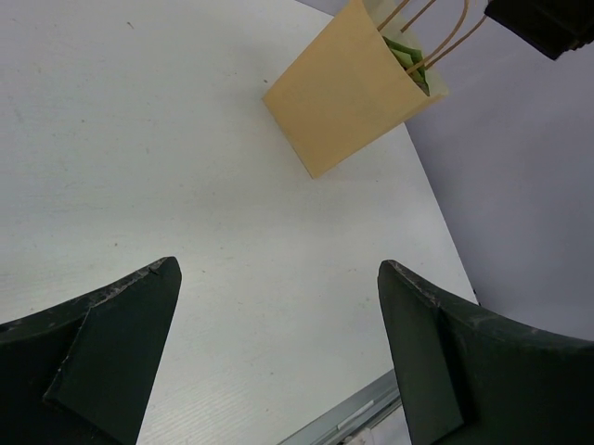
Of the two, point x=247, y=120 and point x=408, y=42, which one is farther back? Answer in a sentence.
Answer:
When point x=247, y=120 and point x=408, y=42 are compared by camera distance, the farther is point x=247, y=120.
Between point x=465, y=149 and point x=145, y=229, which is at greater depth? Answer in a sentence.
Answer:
Comparing point x=145, y=229 and point x=465, y=149, the more distant object is point x=465, y=149.
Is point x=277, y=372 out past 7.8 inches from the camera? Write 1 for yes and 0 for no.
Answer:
1
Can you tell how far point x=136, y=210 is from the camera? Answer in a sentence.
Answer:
Looking through the camera, point x=136, y=210 is about 15.0 inches away.
